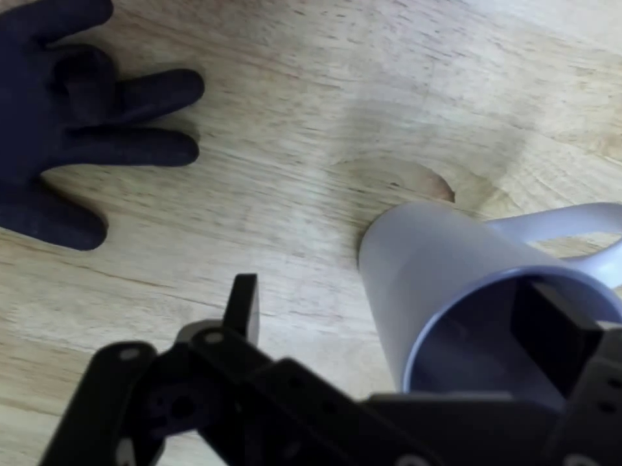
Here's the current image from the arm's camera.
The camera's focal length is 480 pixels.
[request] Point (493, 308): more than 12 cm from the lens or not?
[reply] yes
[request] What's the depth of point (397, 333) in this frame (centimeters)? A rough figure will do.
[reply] That's 18 cm.
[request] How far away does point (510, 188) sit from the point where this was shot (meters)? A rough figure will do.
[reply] Point (510, 188) sits about 0.28 m away.
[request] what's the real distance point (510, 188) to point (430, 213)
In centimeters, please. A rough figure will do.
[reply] Straight line: 7 cm.
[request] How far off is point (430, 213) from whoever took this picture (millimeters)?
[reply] 245 mm, roughly.
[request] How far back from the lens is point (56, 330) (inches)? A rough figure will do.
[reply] Looks like 11 in.
